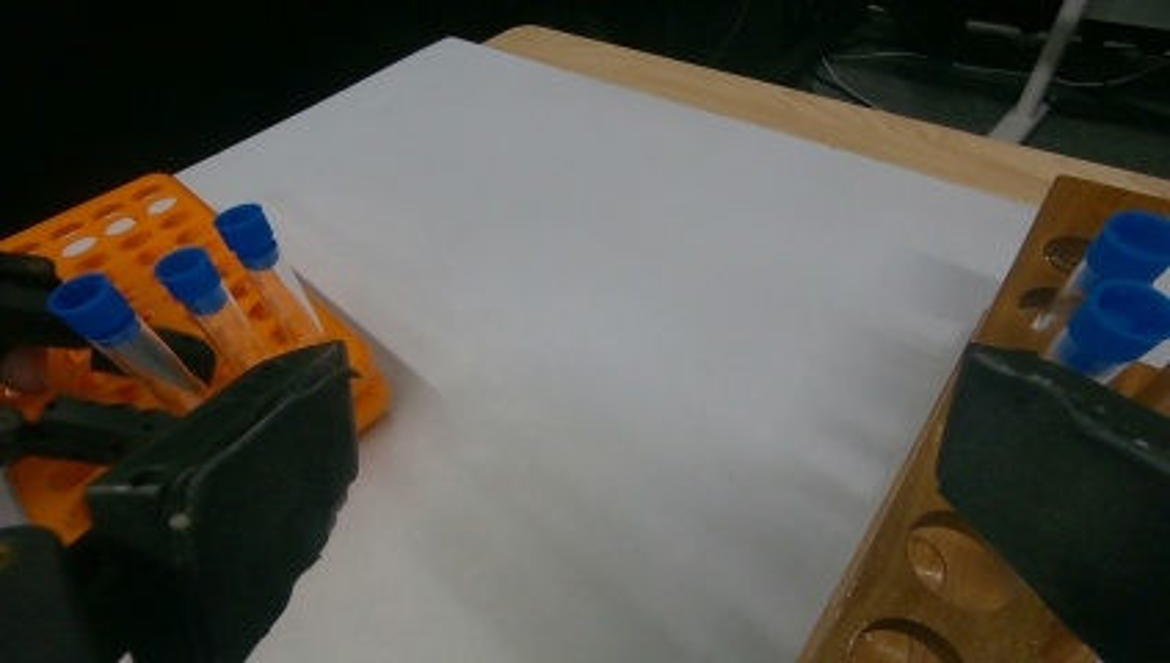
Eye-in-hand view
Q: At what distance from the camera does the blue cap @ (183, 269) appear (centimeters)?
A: 19 cm
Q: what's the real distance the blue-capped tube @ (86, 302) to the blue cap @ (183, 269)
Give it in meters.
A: 0.03 m
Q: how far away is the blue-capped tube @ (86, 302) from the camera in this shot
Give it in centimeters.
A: 17 cm
